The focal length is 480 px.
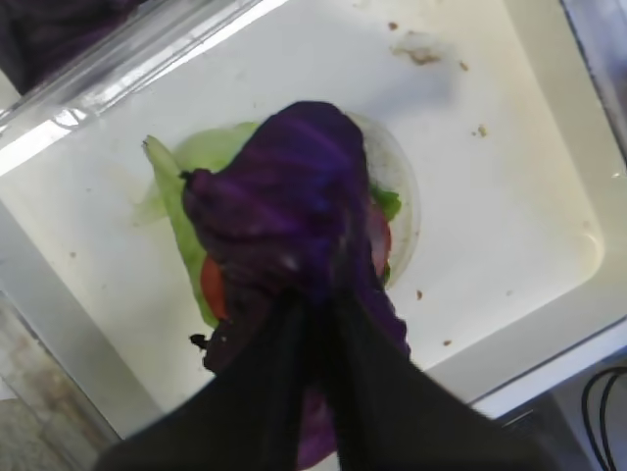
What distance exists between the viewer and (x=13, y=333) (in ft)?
0.736

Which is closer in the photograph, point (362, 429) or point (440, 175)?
point (362, 429)

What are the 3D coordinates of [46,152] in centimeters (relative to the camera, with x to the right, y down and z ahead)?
(-11.4, -2.6, 20.6)

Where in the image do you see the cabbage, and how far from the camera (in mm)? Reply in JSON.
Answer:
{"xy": [285, 206], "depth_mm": 115}

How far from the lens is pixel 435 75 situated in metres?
0.213

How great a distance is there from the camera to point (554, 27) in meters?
0.200

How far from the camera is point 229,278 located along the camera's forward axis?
12.3cm

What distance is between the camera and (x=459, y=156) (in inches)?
8.77

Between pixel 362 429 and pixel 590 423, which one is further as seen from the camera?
pixel 590 423

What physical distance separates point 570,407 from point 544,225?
238 millimetres

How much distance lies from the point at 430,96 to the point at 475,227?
0.066 m

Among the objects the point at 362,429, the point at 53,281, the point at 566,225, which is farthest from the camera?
the point at 566,225

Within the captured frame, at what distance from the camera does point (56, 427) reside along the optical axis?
226mm

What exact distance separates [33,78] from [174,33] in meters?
0.057

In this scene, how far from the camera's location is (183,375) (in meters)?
0.236

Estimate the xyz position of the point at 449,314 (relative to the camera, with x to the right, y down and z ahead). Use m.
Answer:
(0.068, 0.051, 0.242)

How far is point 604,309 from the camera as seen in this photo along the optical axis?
232 millimetres

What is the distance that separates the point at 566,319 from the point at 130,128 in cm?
22.2
